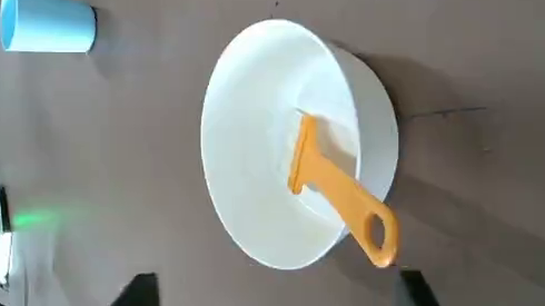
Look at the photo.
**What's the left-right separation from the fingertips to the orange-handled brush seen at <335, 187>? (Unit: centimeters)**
right by 2

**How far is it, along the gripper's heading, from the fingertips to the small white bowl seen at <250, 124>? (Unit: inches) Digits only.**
4

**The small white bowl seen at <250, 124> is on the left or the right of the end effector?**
left

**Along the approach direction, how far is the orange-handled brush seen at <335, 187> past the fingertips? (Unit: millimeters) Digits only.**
26

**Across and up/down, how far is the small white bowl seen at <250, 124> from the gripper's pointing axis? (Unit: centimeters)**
left by 2, up by 4

